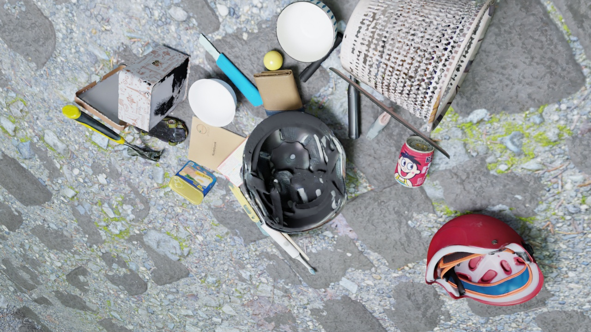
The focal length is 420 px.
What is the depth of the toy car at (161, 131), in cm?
110.9
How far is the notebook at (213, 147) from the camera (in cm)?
110.7
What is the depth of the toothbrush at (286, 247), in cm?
121.5
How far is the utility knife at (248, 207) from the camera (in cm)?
119.3
